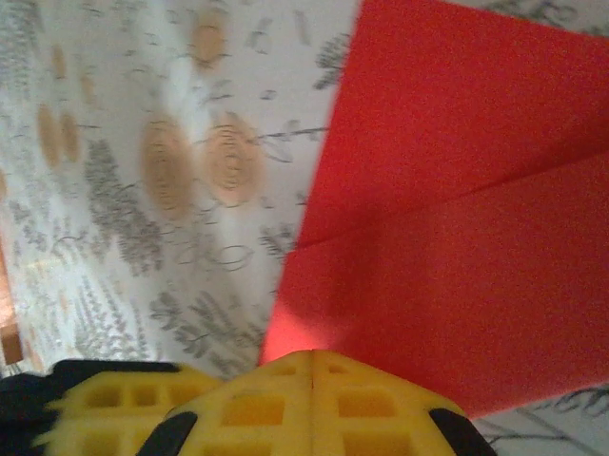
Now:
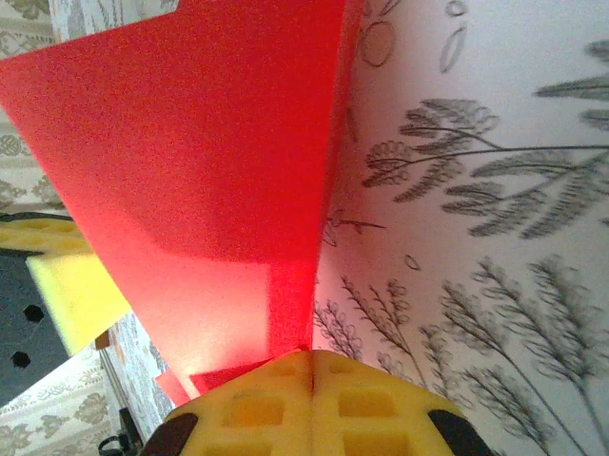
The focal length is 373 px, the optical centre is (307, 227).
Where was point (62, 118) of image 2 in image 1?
out of view
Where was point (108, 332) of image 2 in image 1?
[20, 343]
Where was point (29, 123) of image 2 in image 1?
out of view
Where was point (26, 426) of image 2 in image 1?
out of view
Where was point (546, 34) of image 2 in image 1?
out of view
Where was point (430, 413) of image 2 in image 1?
on the gripper
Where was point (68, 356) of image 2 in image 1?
out of view
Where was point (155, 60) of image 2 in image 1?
out of view
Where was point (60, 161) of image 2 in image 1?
out of view
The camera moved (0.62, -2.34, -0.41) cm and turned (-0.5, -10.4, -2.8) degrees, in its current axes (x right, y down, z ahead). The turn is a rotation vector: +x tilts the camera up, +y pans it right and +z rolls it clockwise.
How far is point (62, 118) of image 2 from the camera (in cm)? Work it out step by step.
Same point in image 1: out of view, so can't triangulate
Depth: about 7.9 cm
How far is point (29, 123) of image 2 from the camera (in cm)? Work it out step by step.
Same point in image 1: out of view, so can't triangulate
Depth: about 8.0 cm
